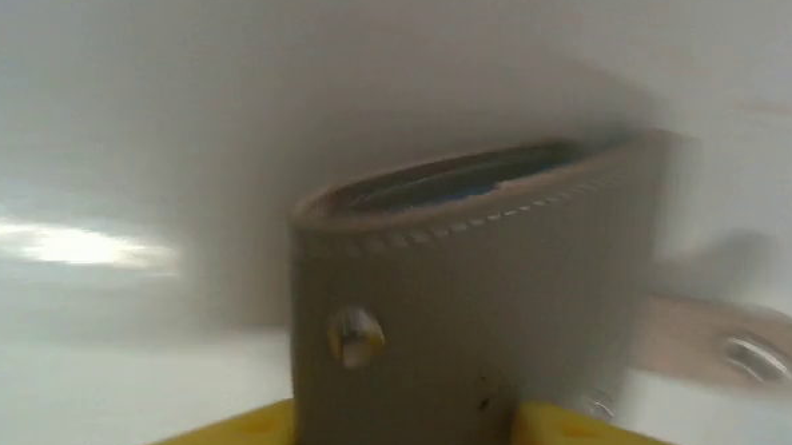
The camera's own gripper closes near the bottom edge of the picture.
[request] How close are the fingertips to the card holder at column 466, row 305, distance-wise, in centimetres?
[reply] 2.7
